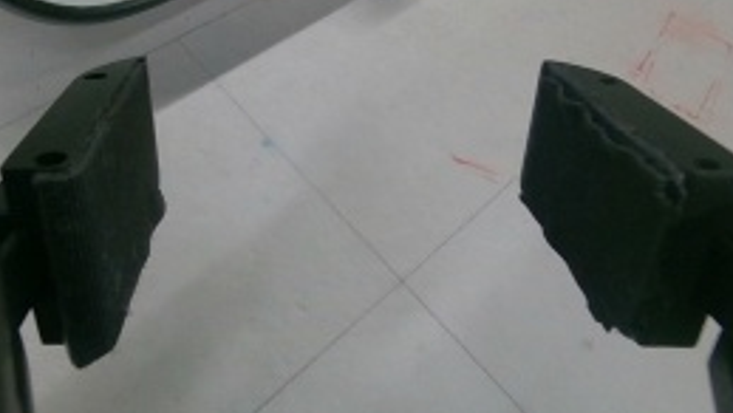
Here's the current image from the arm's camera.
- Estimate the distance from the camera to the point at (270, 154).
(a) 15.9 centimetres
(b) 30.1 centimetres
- (a) 15.9 centimetres
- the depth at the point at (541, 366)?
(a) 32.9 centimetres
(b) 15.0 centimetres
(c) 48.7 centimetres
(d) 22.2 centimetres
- (b) 15.0 centimetres
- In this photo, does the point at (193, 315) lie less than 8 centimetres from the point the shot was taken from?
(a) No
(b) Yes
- (a) No
